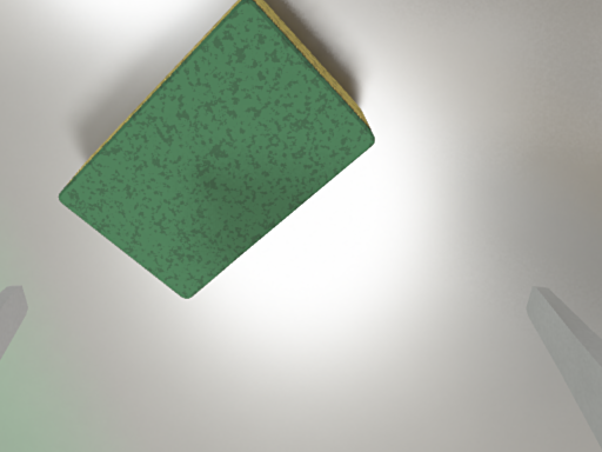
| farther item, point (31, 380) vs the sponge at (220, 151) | Point (31, 380). |
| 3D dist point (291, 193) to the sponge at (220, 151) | 3.1 centimetres. |
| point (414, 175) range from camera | 23.6 centimetres. |
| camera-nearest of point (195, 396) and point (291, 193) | Point (291, 193). |
